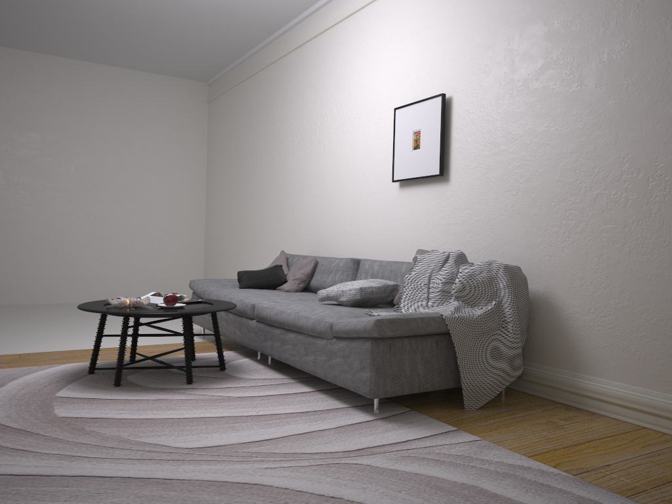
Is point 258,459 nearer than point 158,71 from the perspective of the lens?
Yes

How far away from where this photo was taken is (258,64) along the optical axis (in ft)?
23.0

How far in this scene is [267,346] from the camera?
3808 mm

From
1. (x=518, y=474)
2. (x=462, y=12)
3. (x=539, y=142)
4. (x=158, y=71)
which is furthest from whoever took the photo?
(x=158, y=71)

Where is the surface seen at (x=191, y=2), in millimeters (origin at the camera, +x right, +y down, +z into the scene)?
(-1662, -2469, 5748)

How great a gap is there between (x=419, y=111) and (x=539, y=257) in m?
1.51

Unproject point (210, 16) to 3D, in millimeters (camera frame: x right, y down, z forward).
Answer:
(-1553, -2468, 6083)

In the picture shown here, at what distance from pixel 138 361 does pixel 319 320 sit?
1.15 metres

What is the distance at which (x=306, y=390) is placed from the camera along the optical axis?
3299 millimetres

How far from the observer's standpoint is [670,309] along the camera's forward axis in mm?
2729

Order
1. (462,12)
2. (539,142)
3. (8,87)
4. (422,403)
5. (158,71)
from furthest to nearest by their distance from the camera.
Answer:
1. (158,71)
2. (8,87)
3. (462,12)
4. (539,142)
5. (422,403)

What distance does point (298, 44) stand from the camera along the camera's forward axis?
605 cm

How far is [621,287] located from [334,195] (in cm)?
301

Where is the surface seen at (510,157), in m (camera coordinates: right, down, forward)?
(0.93, -0.59, 3.59)

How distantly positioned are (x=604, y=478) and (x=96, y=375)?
9.38 ft

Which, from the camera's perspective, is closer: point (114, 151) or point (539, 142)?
point (539, 142)

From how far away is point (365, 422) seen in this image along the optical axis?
274 centimetres

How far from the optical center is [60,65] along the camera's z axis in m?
7.57

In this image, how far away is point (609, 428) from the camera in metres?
2.78

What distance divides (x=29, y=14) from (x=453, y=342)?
591 cm

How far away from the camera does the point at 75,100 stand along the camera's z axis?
7673mm

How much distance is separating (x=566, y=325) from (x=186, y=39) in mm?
5571

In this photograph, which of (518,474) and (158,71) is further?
(158,71)
